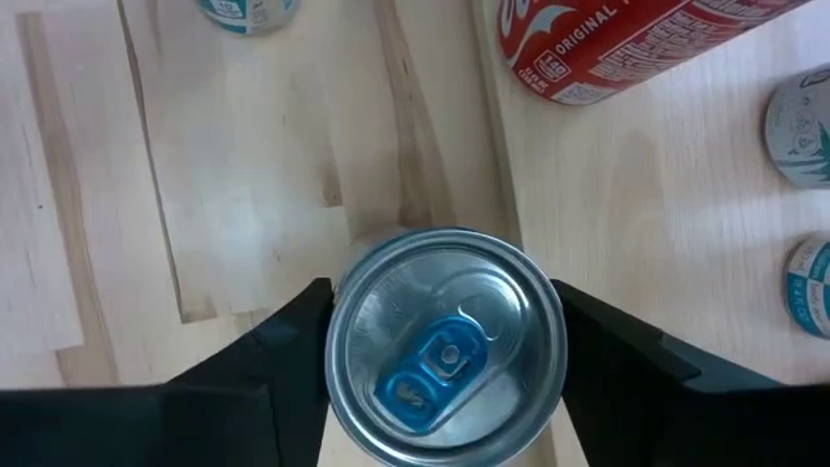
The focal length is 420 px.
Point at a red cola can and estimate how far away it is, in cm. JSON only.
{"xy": [586, 47], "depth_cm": 13.0}
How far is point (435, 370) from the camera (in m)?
0.087
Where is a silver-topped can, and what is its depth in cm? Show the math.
Location: (448, 345)
Edges: (327, 347), (566, 347)
Apparent size = 566 - 327 = 239 px
True size ≈ 5.0 cm
Distance = focal length · true size / apparent size = 420 · 5.0 / 239 = 8.8 cm
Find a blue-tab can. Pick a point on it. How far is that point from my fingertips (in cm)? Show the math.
Where the fingertips would meet: at (453, 302), depth ≈ 10.9 cm
Blue-tab can: at (808, 267), depth ≈ 19.1 cm
Forward = object depth - fingertip depth = 19.1 - 10.9 = 8.2 cm
Right of the fingertips ≈ 17.1 cm
Down from the fingertips ≈ -0.2 cm
Straight-line distance = √(forward² + right² + down²) = √(8.2² + 17.1² + (-0.2)²) = 19.0 cm
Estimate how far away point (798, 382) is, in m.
0.204
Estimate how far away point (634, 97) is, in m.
0.189
